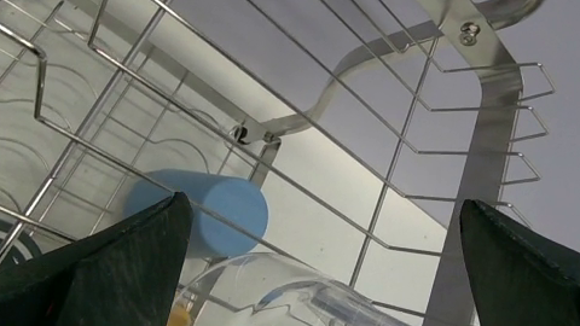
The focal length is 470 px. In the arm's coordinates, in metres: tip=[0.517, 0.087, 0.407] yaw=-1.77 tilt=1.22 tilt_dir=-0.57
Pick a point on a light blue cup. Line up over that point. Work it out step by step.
Light blue cup: pixel (236, 198)
Spot straight below the gripper: (43, 221)
Error right in the picture ~ 0.098 m
Error up in the picture ~ 0.020 m
Picture right, in the arm's axes = (cos(yaw), sin(yaw)) = (cos(-1.77), sin(-1.77)) = (-0.198, -0.980)
Picture up, in the arm's axes = (-sin(yaw), cos(yaw)) = (0.980, -0.198)
Move = error right * picture right + error up * picture up = 0.098 * (-0.198, -0.980) + 0.020 * (0.980, -0.198) = (0.000, -0.100) m
Goal = tip + move = (0.517, 0.087) + (0.000, -0.100) = (0.517, -0.013) m
Length of the move = sqrt(0.000**2 + (-0.100)**2) = 0.100 m
Lined up already (within 0.02 m)? 0.100 >= 0.02, so no
